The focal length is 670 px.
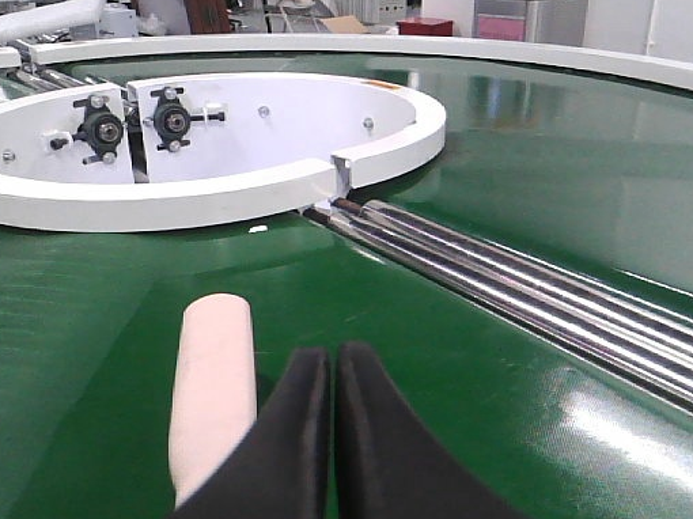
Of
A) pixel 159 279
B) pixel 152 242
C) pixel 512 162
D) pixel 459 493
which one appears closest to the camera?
pixel 459 493

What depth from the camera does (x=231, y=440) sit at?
0.276 m

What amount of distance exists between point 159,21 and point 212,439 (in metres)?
2.110

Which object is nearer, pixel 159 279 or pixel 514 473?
pixel 514 473

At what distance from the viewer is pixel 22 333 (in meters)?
0.459

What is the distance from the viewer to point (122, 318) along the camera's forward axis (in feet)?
1.565

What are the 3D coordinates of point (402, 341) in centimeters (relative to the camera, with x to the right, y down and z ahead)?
(3.7, 5.4, 45.0)

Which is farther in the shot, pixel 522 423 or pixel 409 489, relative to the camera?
pixel 522 423

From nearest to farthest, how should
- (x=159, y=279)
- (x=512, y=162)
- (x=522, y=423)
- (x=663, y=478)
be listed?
(x=663, y=478)
(x=522, y=423)
(x=159, y=279)
(x=512, y=162)

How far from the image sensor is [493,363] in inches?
16.81

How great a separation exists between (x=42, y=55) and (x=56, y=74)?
12.1 centimetres

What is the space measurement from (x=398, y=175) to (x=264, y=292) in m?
0.275

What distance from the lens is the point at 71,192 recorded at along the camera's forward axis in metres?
0.601

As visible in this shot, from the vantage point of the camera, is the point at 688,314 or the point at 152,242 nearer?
the point at 688,314

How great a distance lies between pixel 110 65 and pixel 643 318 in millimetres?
1327

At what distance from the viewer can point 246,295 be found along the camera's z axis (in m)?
0.508

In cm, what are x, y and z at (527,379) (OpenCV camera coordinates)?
(10.8, 7.2, 41.1)

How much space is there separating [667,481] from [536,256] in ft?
0.855

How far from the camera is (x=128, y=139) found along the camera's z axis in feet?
3.479

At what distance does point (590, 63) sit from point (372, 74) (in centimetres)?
42.5

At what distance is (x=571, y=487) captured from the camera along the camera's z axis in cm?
33.4

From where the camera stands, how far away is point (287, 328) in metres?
0.465

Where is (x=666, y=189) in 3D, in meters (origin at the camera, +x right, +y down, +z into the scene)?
(0.332, -0.073, 0.710)
